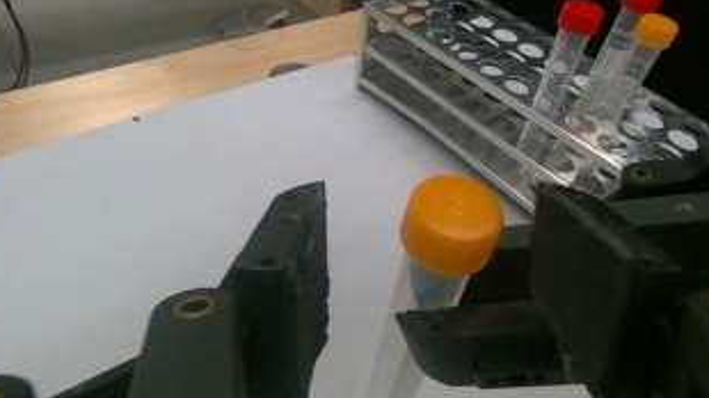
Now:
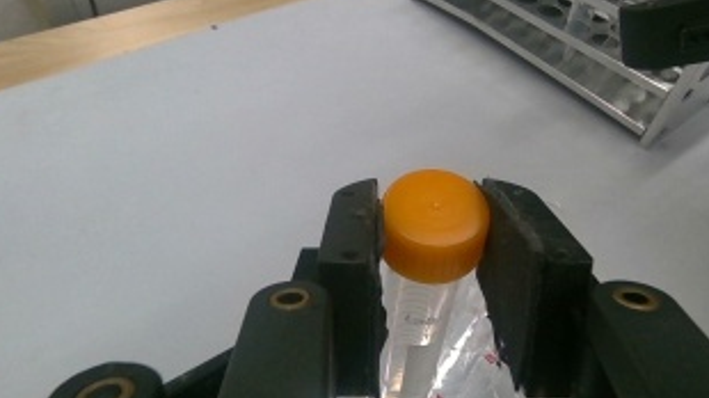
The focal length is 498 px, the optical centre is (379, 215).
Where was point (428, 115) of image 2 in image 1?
[372, 236]
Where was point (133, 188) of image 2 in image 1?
[13, 341]
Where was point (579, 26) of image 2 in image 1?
[533, 143]
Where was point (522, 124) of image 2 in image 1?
hidden
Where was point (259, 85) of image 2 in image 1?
[182, 196]
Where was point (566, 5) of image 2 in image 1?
[519, 118]
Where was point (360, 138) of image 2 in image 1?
hidden
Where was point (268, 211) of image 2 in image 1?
hidden
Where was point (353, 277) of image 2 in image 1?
on the gripper
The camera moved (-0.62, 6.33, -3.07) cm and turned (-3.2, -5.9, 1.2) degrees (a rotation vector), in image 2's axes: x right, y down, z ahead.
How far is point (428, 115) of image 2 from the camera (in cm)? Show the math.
Match in image 1: (372, 236)
Lens distortion: small
With the camera's turn undone = (372, 236) rotated by (3.2, 5.9, -1.2) degrees = (424, 208)
Shift in y = 208 - 115 = 93 px
Pixels from centre = 208 - 215 = -7 px
Depth = (focal length * move down - pixels from centre * move ahead) / shift = (498 * 6.33 - (-7) * (-3.07)) / 93 = (3152.34 - 21.49) / 93 = 3130.85 / 93 = 33.7 cm
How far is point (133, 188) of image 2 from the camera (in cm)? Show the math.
Match in image 1: (13, 341)
Lens distortion: small
With the camera's turn undone = (13, 341) rotated by (3.2, 5.9, -1.2) degrees = (93, 311)
Shift in y = 311 - 188 = 123 px
Pixels from centre = 311 - 215 = 96 px
Depth = (focal length * move down - pixels from centre * move ahead) / shift = (498 * 6.33 - 96 * (-3.07)) / 123 = (3152.34 - (-294.72)) / 123 = 3447.06 / 123 = 28.0 cm
